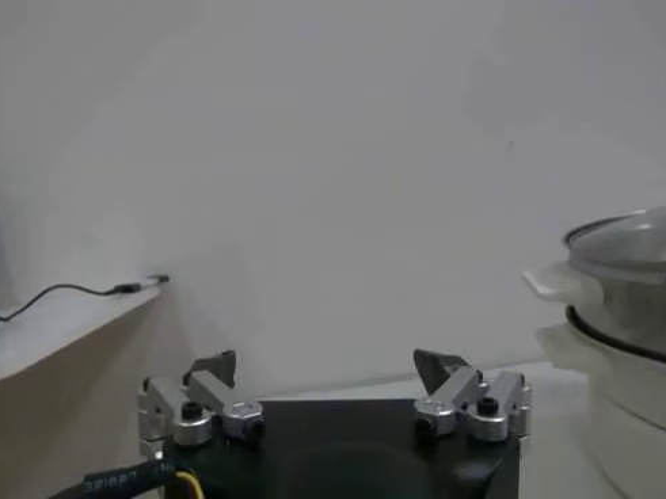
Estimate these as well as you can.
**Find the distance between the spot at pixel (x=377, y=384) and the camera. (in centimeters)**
69.2 cm.

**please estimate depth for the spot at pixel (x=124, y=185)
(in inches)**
26.9 in.

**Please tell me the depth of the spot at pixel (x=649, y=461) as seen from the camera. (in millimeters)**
352 mm.

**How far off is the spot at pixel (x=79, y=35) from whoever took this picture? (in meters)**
0.657 m.

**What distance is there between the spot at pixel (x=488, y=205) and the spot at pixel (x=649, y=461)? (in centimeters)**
38.3 cm.

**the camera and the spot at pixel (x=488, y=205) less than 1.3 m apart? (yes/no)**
Yes.

